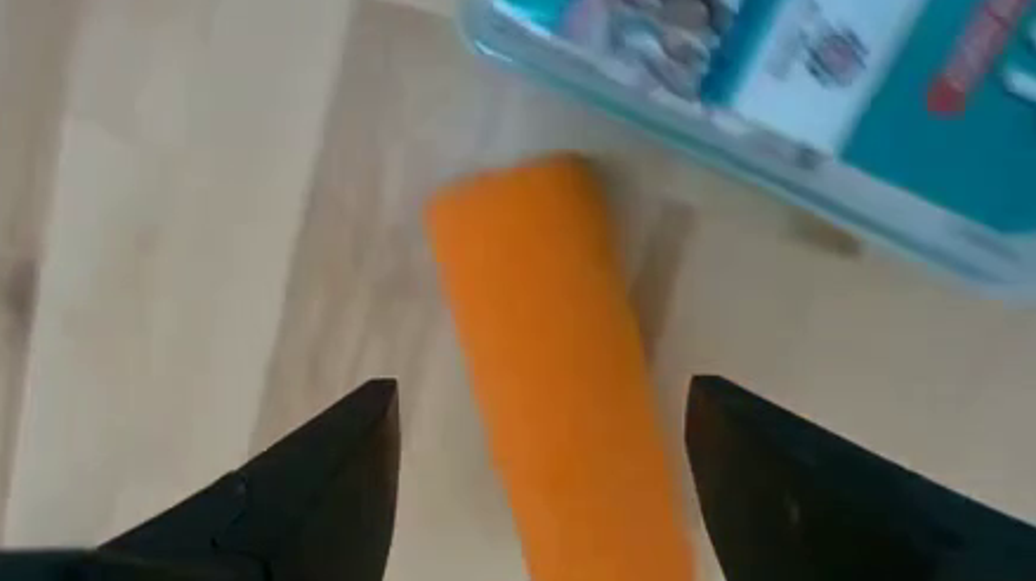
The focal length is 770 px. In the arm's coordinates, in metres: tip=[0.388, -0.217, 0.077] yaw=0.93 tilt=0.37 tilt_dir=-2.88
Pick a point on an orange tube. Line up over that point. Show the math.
Orange tube: at (558, 402)
Where the gripper would land: (606, 336)
Error right in the picture ≈ -0.010 m
Error up in the picture ≈ -0.014 m
Picture right, in the arm's axes = (cos(yaw), sin(yaw)) = (cos(0.93), sin(0.93)) = (0.598, 0.802)
Picture up, in the arm's axes = (-sin(yaw), cos(yaw)) = (-0.802, 0.598)
Move = error right × picture right + error up × picture up = -0.010 × (0.598, 0.802) + (-0.014) × (-0.802, 0.598) = (0.005, -0.016) m
Target = tip + move = (0.388, -0.217) + (0.005, -0.016) = (0.393, -0.233) m
Length of the move = √(0.005² + (-0.016)²) = 0.017 m
Lined up before the move (within 0.02 m)? 0.017 < 0.02, so yes
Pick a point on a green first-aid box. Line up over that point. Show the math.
Green first-aid box: at (855, 36)
Where the gripper would land: (606, 336)
Error right in the picture ≈ 0.042 m
Error up in the picture ≈ 0.055 m
Picture right, in the arm's axes = (cos(yaw), sin(yaw)) = (cos(0.93), sin(0.93)) = (0.598, 0.802)
Picture up, in the arm's axes = (-sin(yaw), cos(yaw)) = (-0.802, 0.598)
Move = error right × picture right + error up × picture up = 0.042 × (0.598, 0.802) + 0.055 × (-0.802, 0.598) = (-0.019, 0.067) m
Target = tip + move = (0.388, -0.217) + (-0.019, 0.067) = (0.369, -0.150) m
Length of the move = √((-0.019)² + 0.067²) = 0.070 m
Lined up before the move (within 0.02 m)? 0.070 ≥ 0.02, so no
